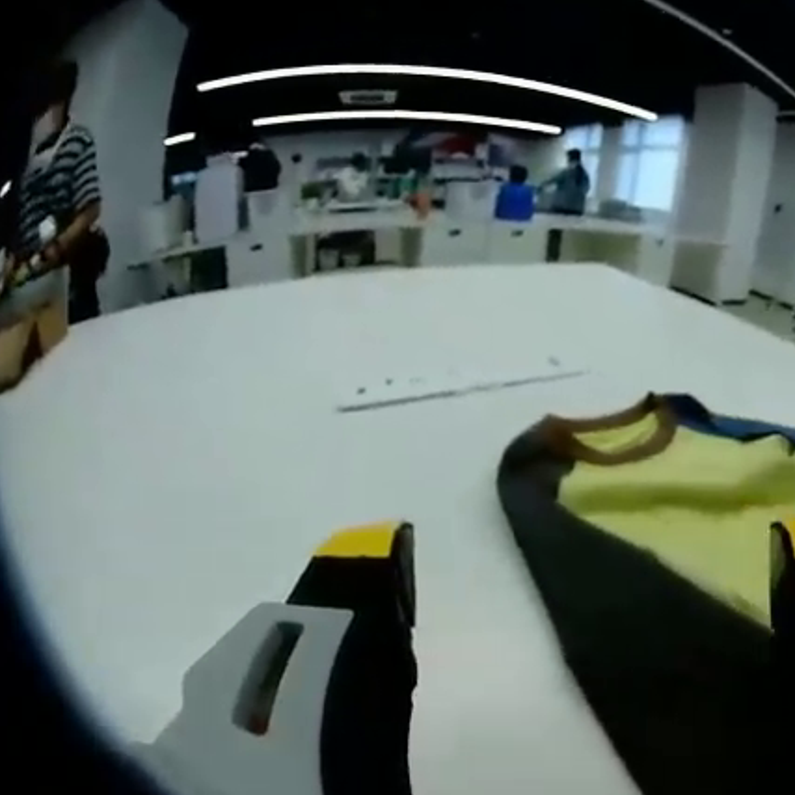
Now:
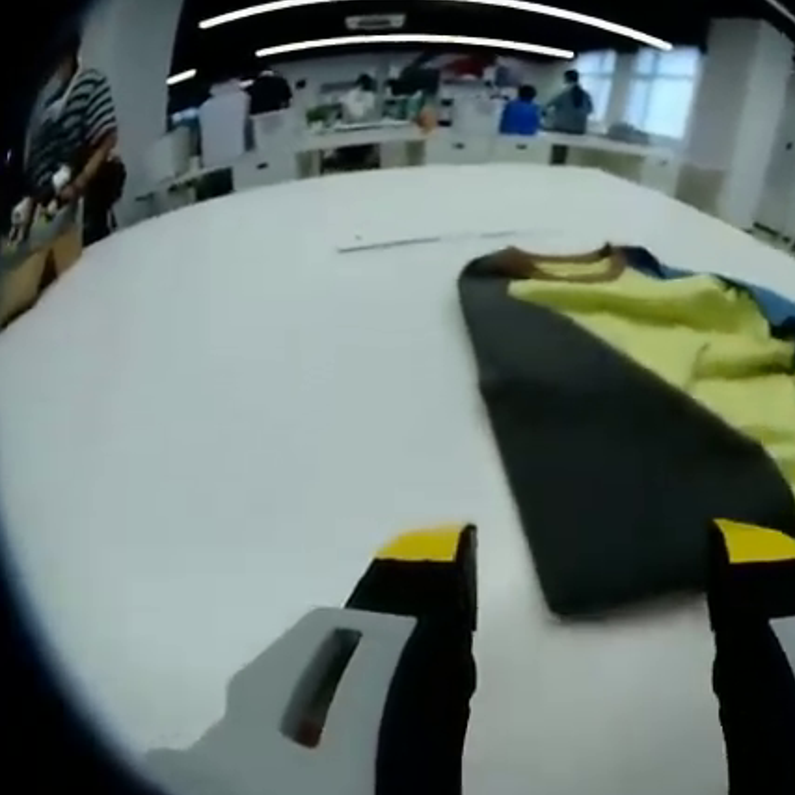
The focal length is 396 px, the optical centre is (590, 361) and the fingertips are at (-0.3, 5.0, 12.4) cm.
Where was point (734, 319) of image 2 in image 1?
out of view
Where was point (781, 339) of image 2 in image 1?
out of view
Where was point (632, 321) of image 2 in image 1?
[695, 510]
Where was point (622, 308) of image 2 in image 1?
[686, 498]
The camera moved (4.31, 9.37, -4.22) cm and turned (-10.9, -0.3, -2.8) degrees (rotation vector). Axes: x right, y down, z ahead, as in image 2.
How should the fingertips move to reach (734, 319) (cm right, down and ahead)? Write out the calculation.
Match in image 1: out of view, so can't triangulate
Depth ≈ 33.4 cm
Right of the camera ≈ 12.8 cm
Down from the camera ≈ -3.7 cm
From the fingertips = (right, down, depth) - fingertips = (12.8, -3.7, 33.4) - (-0.3, 5.0, 12.4) = (13.1, -8.7, 21.0) cm
Between the fingers? no
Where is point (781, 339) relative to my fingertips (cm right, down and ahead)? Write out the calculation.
Match in image 1: out of view, so can't triangulate
Depth ≈ 30.0 cm
Right of the camera ≈ 15.8 cm
Down from the camera ≈ -1.8 cm
From the fingertips = (right, down, depth) - fingertips = (15.8, -1.8, 30.0) - (-0.3, 5.0, 12.4) = (16.1, -6.8, 17.6) cm
Between the fingers? no
